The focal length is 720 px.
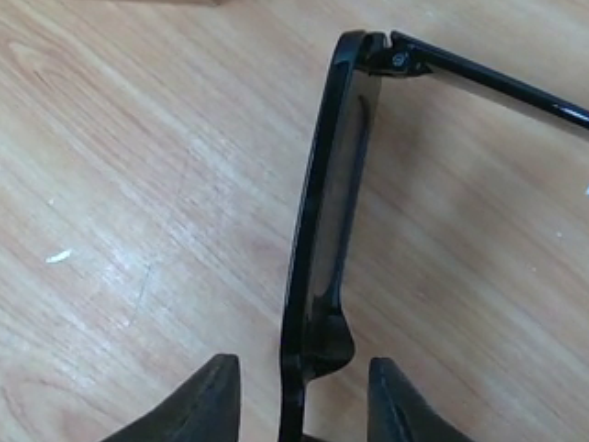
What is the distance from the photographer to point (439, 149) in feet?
0.525

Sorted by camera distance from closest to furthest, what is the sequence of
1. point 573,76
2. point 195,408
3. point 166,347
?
point 195,408
point 573,76
point 166,347

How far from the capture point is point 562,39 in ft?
0.505

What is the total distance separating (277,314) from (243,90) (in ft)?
0.172

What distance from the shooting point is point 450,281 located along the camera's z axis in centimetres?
16.1

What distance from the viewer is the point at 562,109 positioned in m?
0.154

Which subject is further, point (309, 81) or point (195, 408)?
point (309, 81)

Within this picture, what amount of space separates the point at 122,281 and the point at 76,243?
15 mm

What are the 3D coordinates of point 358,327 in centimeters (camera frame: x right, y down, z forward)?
(1.5, 2.5, 16.6)

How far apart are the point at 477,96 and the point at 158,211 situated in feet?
0.256

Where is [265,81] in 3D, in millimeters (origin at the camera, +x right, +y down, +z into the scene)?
(-6, -31, 166)

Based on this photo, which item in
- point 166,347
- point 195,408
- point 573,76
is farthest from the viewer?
point 166,347

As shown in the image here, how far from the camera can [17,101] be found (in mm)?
177

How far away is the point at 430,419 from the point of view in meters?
0.104

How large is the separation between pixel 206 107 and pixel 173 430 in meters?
0.088

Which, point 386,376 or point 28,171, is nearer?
point 386,376

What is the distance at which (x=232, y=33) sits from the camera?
0.546 ft

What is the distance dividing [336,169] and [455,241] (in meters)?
0.047

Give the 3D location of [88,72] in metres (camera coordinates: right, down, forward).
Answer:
(-0.048, -0.034, 0.173)

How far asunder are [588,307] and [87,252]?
0.389 ft

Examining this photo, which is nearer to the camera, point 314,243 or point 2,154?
point 314,243

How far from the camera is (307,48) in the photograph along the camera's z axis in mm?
164

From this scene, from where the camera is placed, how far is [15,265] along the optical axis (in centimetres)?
18.0
